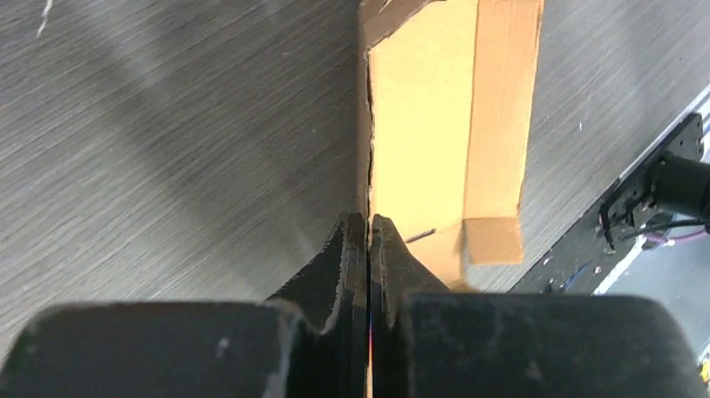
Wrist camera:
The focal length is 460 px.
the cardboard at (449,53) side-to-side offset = Right: 2 inches
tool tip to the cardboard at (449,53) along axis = 7 inches
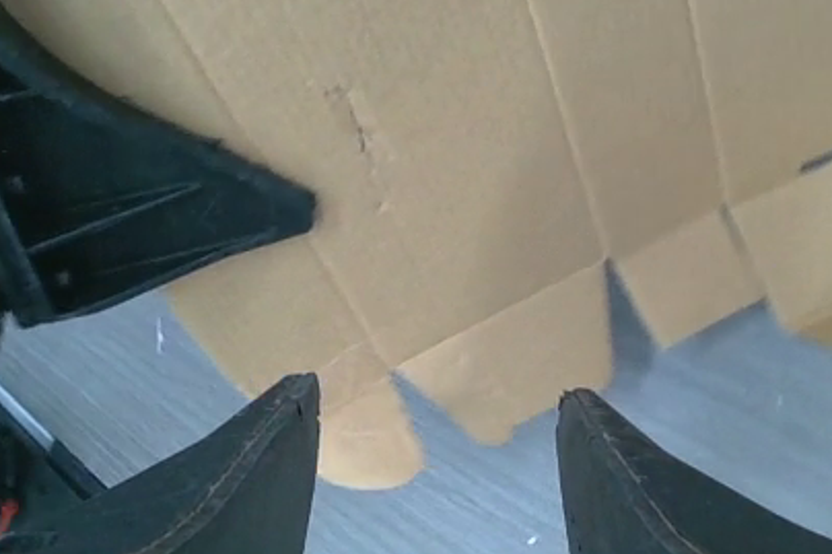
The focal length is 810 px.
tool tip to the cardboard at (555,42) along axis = 5 inches
